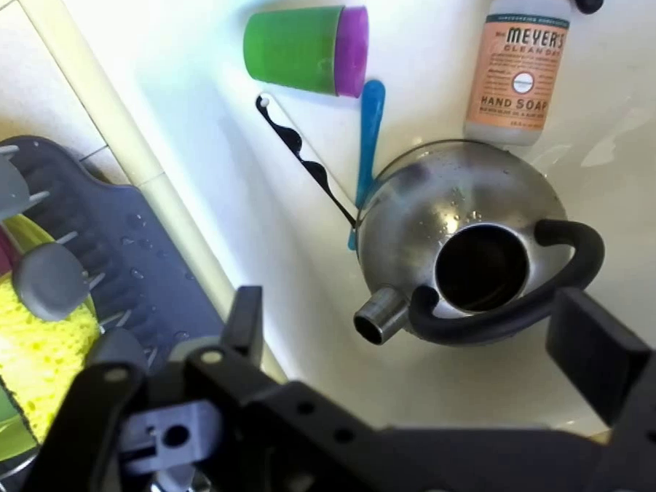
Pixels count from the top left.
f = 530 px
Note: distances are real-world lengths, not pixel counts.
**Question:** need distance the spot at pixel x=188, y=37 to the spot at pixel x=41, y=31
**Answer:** approx. 128 mm

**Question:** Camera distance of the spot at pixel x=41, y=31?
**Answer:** approx. 365 mm

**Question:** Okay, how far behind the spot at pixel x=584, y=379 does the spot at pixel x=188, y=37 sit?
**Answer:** approx. 318 mm

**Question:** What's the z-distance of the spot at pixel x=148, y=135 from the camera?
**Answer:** approx. 395 mm

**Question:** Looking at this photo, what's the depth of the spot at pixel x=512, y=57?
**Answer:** approx. 463 mm

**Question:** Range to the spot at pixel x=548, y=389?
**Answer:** approx. 469 mm

